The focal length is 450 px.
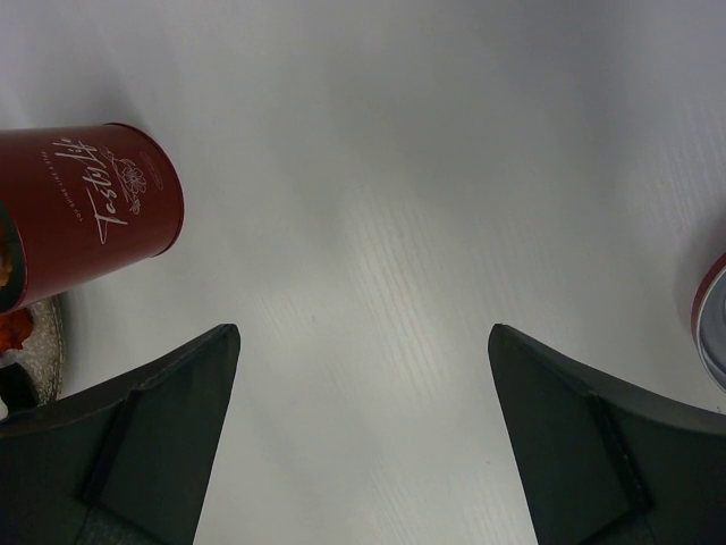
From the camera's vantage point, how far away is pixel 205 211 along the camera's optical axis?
26.9 cm

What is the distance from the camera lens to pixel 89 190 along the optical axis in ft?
0.705

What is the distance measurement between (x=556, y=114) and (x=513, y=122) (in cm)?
1.8

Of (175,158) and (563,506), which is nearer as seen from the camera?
(563,506)

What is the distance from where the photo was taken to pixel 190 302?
0.299 metres

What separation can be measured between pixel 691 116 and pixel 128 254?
277mm

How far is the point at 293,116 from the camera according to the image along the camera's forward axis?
0.230 meters

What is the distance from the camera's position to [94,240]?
21.9 centimetres

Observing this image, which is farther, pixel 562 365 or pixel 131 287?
pixel 131 287

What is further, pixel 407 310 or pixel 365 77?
pixel 407 310

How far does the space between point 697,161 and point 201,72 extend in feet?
0.789

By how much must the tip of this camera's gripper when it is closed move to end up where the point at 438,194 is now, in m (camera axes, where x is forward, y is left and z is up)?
(0.069, -0.037, 0.060)

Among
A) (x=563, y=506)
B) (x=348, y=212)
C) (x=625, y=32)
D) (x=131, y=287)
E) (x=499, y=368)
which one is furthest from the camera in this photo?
(x=131, y=287)

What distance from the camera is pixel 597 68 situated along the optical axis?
7.06 inches

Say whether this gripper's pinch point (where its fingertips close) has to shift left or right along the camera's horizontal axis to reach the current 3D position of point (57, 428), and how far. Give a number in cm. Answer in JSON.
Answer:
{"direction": "left", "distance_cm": 4.6}

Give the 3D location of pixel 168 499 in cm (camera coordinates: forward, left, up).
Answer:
(9.9, 4.5, -5.0)

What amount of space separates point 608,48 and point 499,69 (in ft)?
0.138

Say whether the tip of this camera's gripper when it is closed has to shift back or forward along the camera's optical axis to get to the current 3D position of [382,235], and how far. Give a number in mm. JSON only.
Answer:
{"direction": "forward", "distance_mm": 87}

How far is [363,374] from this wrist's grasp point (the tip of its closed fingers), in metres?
0.128

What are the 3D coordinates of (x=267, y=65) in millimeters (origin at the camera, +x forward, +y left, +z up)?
(225, 51, 108)

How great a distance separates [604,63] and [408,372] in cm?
17.9

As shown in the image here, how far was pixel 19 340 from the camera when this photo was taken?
34.2 centimetres

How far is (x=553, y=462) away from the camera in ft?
0.330

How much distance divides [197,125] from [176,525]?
21.2 cm

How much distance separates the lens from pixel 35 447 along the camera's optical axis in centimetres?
6.0

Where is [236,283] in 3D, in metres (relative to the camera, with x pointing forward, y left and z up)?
(0.279, 0.082, -0.004)

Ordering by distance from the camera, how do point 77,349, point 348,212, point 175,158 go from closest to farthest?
point 348,212, point 175,158, point 77,349
